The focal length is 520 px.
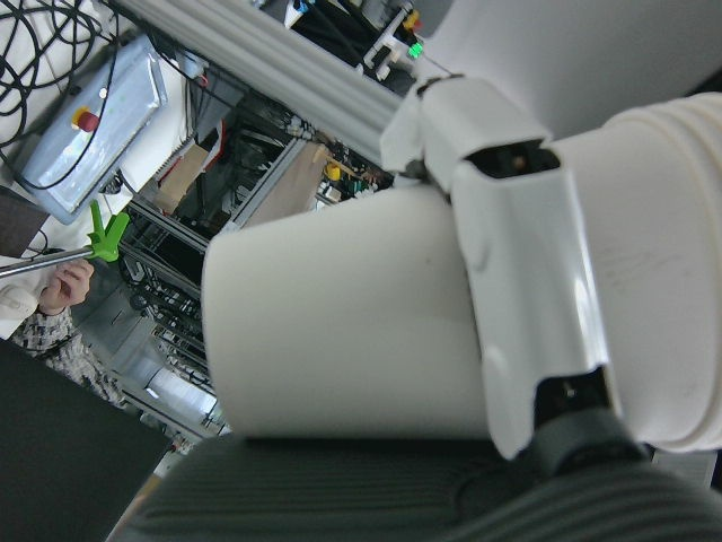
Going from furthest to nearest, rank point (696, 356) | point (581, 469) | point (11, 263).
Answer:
point (11, 263) → point (696, 356) → point (581, 469)

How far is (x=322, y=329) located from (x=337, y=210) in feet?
0.093

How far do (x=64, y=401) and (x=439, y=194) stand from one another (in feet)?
1.763

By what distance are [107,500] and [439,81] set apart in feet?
1.726

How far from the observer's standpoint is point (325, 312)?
105 mm

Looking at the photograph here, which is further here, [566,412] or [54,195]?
[54,195]

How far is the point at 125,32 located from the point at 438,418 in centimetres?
81.7

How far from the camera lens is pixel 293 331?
106 millimetres

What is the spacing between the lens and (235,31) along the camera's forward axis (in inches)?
18.54

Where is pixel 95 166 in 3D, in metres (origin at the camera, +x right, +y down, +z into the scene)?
(-0.438, -0.177, 0.857)

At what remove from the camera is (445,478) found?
93mm

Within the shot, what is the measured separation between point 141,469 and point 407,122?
1.653 feet

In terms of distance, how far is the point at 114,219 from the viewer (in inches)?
40.55

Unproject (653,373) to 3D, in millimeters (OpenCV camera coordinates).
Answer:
(54, 18, 97)

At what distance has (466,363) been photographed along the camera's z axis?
0.101m

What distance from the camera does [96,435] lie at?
0.512 m

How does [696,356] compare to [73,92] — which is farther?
[73,92]

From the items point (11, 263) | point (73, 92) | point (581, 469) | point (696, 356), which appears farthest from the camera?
point (11, 263)

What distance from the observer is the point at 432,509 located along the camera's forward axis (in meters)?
0.083

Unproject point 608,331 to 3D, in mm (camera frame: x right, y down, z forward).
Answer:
(45, 10, 95)

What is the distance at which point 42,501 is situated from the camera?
0.483m

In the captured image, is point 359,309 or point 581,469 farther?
point 359,309

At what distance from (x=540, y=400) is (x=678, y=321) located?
0.035m
